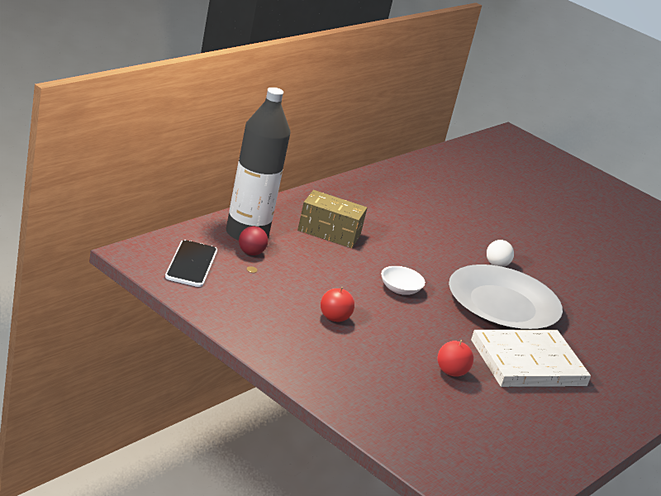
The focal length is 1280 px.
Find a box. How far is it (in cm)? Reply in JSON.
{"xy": [530, 358], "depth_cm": 233.5}
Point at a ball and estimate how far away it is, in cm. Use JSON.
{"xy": [253, 240], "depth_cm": 246.5}
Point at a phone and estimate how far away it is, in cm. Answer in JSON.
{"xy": [191, 263], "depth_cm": 241.2}
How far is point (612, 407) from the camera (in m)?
2.294
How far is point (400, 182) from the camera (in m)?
2.923
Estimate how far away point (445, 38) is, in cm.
330.2
